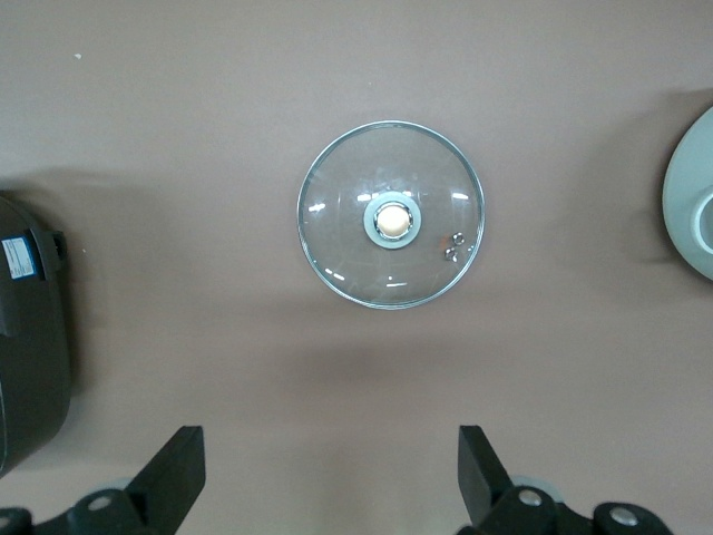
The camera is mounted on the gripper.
Camera-to-spot at column 265, row 353 range in m? Reply in plain English. -> Depth: 0.57 m.
How much extra depth does the spot at column 633, row 412 have over the spot at column 690, row 143 in m? Reply in plain English. -> Depth difference is 0.10 m.
Could you estimate how far the spot at column 630, row 98 is from the camera in m? Reply in plain English. -> The depth is 0.49 m.
